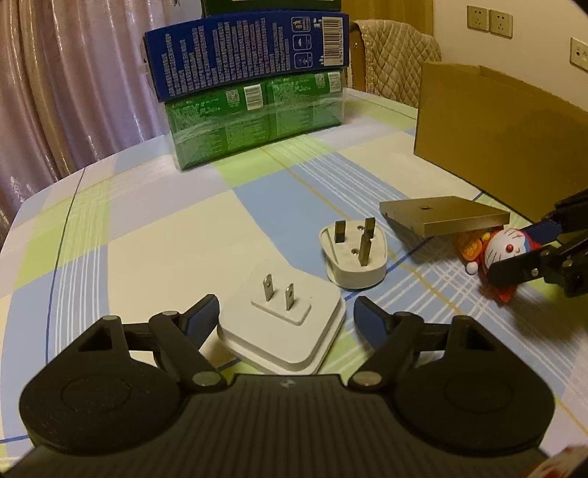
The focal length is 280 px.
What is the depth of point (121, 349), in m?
0.066
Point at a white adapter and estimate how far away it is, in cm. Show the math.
Location: (280, 322)
Endpoints: (235, 294), (330, 345)
Size in the image = sqrt((330 - 235)^2 + (345 - 294)^2) = 108 px
Real size: about 5.9 cm
Depth = focal length * real size / size in the image = 280 * 5.9 / 108 = 15.3 cm
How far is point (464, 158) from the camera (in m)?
0.266
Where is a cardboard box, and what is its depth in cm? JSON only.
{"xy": [491, 128], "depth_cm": 21.7}
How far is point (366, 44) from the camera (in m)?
0.513
